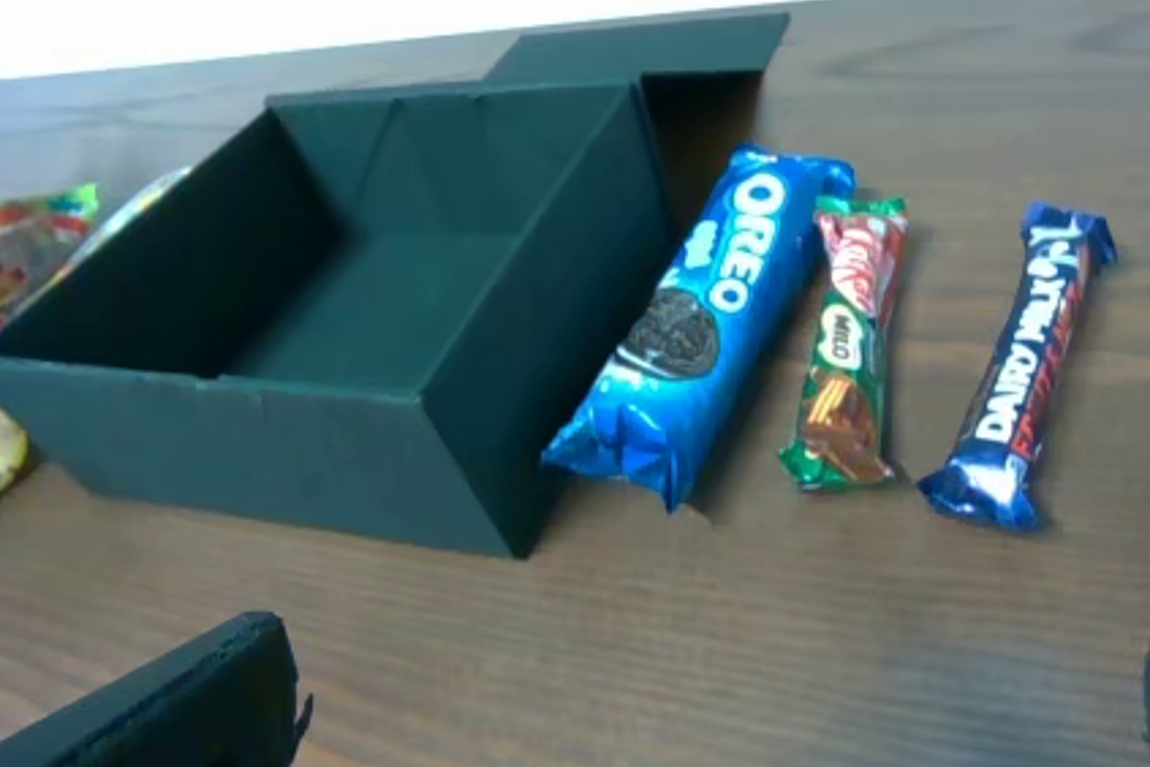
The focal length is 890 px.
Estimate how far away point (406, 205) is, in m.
0.438
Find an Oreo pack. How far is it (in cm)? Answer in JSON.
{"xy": [640, 431], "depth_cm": 27.3}
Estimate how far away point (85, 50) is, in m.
0.794
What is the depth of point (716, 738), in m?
0.236
